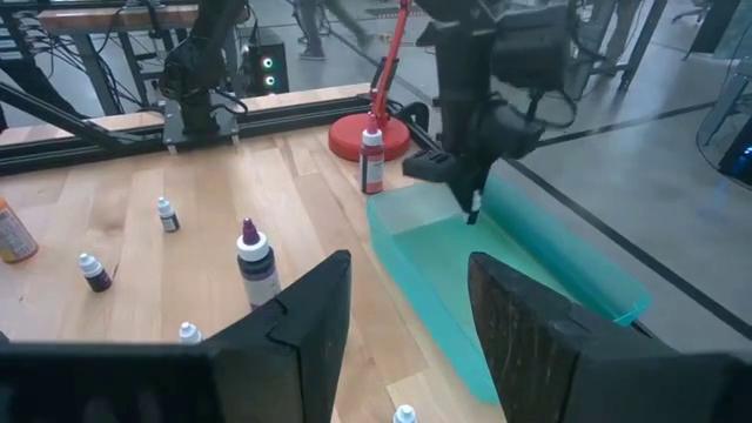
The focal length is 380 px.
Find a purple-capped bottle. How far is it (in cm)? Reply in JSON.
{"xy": [256, 266], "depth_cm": 35.7}
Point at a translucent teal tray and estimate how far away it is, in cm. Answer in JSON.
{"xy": [424, 241], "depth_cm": 49.9}
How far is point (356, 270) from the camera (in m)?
0.457
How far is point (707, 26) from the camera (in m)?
3.485
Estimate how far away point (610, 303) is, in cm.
38.8
